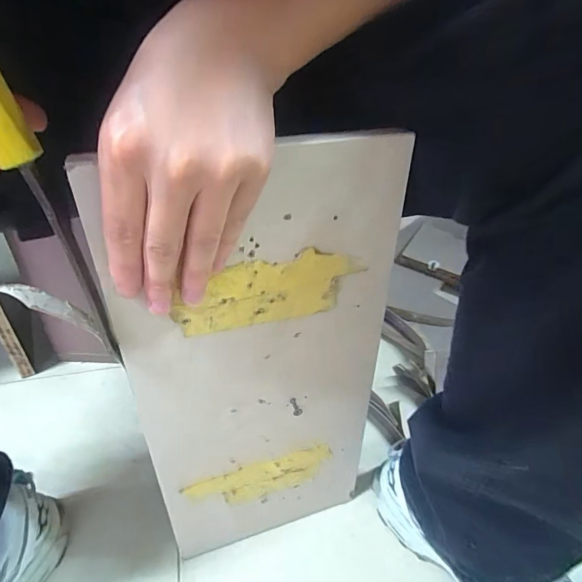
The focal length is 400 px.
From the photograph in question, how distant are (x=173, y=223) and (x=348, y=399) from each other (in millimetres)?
237

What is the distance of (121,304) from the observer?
0.240 metres

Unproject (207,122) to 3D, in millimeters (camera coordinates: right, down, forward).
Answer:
(-38, -77, 183)

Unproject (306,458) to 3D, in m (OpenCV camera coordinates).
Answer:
(0.015, 0.163, 0.395)

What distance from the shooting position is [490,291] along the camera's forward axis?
0.297 m

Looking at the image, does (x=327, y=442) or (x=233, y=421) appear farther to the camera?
(x=327, y=442)

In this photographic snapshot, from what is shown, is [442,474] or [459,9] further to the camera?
[442,474]

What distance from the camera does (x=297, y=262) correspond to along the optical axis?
26.8 centimetres

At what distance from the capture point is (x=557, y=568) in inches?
12.85

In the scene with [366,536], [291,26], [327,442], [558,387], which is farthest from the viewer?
[366,536]

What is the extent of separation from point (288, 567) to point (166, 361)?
305 mm

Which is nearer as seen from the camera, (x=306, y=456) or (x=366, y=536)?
(x=306, y=456)

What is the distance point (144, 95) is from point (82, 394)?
51.3cm

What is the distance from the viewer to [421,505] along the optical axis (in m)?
0.371

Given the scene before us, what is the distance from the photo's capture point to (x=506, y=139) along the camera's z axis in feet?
0.816

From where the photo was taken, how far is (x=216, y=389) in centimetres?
30.7

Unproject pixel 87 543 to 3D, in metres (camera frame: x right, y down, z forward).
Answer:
(-0.217, 0.269, 0.430)

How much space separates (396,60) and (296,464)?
14.50 inches

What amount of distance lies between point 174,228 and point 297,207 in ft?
0.260

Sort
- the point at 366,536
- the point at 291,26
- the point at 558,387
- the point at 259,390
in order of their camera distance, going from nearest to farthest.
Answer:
the point at 291,26 → the point at 558,387 → the point at 259,390 → the point at 366,536

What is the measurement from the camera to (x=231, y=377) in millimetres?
305

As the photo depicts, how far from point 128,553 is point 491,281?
1.463 feet

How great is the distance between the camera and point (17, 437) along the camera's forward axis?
519 mm
